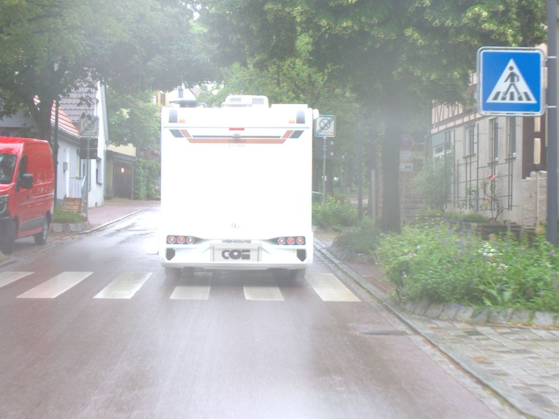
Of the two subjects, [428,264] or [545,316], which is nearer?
[545,316]

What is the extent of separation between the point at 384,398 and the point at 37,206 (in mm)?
19781

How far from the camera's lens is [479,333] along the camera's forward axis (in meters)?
14.8

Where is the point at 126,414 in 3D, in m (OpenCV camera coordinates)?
(-1.03, 1.37, 8.98)

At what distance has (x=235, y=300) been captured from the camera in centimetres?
1892

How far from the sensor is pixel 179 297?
1878cm

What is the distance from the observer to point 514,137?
36.2 m

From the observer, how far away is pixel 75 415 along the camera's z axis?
882 cm

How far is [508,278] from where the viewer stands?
15368 mm

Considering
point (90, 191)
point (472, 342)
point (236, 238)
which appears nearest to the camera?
point (472, 342)

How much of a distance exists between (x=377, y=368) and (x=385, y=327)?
3384 millimetres

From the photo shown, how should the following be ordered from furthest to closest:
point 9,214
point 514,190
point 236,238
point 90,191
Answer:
1. point 90,191
2. point 514,190
3. point 9,214
4. point 236,238

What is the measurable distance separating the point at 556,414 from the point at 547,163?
25.6 metres

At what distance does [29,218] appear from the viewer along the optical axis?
27906 millimetres

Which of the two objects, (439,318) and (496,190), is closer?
(439,318)

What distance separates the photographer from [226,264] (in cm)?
1888

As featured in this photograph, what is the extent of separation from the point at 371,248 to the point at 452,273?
984 cm

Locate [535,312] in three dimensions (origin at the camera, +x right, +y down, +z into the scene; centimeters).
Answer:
(275, 109, 1444)

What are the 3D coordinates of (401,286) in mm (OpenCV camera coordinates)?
(1529, 963, 16866)

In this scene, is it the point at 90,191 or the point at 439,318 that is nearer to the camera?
the point at 439,318

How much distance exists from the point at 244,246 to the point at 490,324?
5178 millimetres

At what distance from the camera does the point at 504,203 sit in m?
36.3

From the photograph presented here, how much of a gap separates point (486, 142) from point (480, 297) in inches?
956
